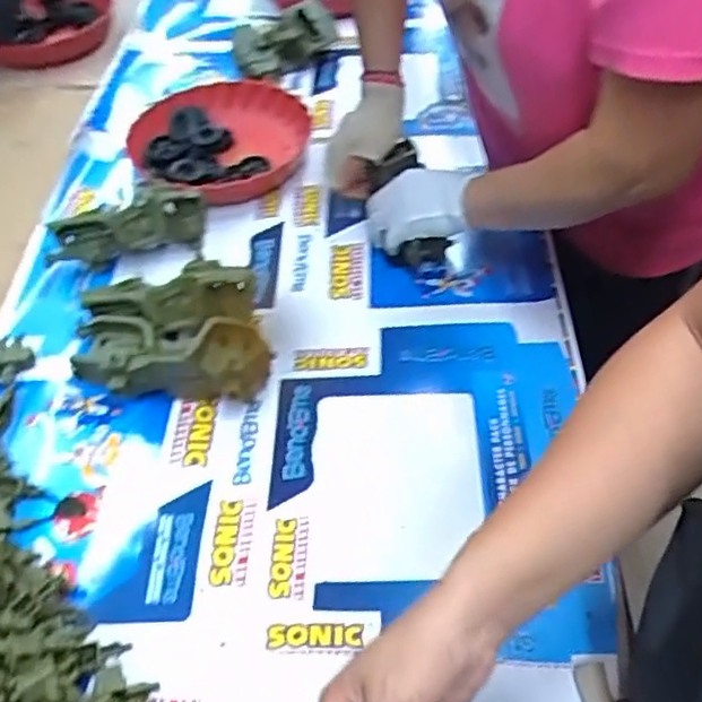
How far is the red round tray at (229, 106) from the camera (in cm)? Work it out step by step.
Opposite edges: (128, 155), (311, 119)
Real span ≈ 25.4 cm
Apparent span = sqrt((311 - 128)^2 + (155 - 119)^2) = 187 px
Focal length ≈ 700 px
Depth = focal length * real span / apparent span = 700 * 25.4 / 187 = 95.1 cm
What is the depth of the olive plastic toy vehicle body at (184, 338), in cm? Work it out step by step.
Opposite edges: (70, 360), (272, 359)
Real span ≈ 20.5 cm
Apparent span = sqrt((272 - 70)^2 + (360 - 359)^2) = 202 px
Depth = focal length * real span / apparent span = 700 * 20.5 / 202 = 71.0 cm
